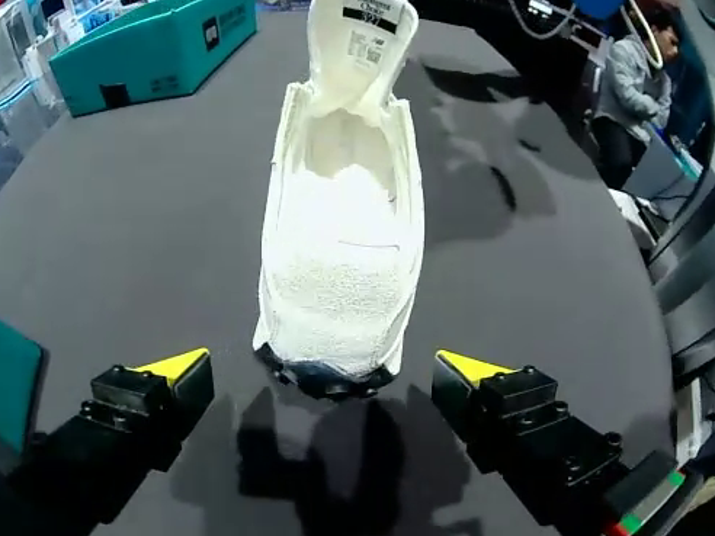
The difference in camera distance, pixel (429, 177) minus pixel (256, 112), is -4.5 cm.
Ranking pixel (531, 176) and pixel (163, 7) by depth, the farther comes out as pixel (163, 7).
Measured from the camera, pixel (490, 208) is 27.1 cm away.
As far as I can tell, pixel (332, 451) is 16.0 cm from the camera.
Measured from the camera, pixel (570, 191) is 30.2 cm away.
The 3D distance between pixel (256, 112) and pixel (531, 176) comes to 34.1 cm.
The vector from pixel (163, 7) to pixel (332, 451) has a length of 91.2 cm.
